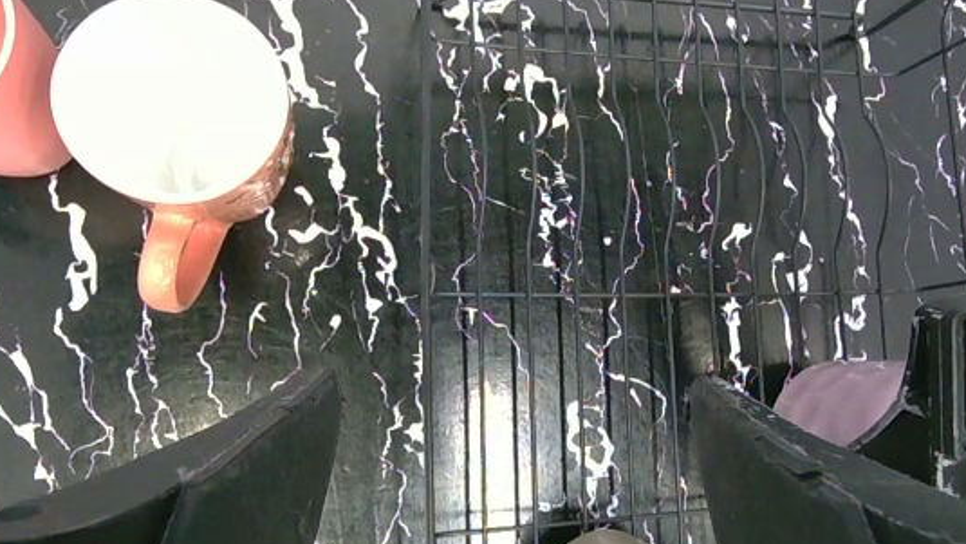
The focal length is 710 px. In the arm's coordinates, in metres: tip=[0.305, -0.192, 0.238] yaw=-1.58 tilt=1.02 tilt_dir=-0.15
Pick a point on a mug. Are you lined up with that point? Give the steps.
Mug: at (168, 85)
Where the gripper would land if lowered vertically: (426, 395)
Offset right in the picture: about -0.109 m
Offset up in the picture: about 0.114 m
Picture right, in the arm's axes = (cos(yaw), sin(yaw)) = (cos(-1.58), sin(-1.58)) = (-0.009, -1.000)
Picture up, in the arm's axes = (-sin(yaw), cos(yaw)) = (1.000, -0.009)
Move = offset right * picture right + offset up * picture up = -0.109 * (-0.009, -1.000) + 0.114 * (1.000, -0.009) = (0.115, 0.108) m
New position = tip + move = (0.305, -0.192) + (0.115, 0.108) = (0.420, -0.084) m
Length of the move = sqrt(0.115^2 + 0.108^2) = 0.158 m
Lined up (within 0.02 m)? 0.158 >= 0.02, so no
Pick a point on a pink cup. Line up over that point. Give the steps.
Pink cup: at (20, 136)
Where the gripper would land if lowered vertically: (426, 395)
Offset right in the picture: about -0.174 m
Offset up in the picture: about 0.102 m
Picture right, in the arm's axes = (cos(yaw), sin(yaw)) = (cos(-1.58), sin(-1.58)) = (-0.009, -1.000)
Picture up, in the arm's axes = (-sin(yaw), cos(yaw)) = (1.000, -0.009)
Move = offset right * picture right + offset up * picture up = -0.174 * (-0.009, -1.000) + 0.102 * (1.000, -0.009) = (0.104, 0.173) m
New position = tip + move = (0.305, -0.192) + (0.104, 0.173) = (0.409, -0.019) m
Length of the move = sqrt(0.104^2 + 0.173^2) = 0.202 m
Already lined up (within 0.02 m)? 0.202 >= 0.02, so no
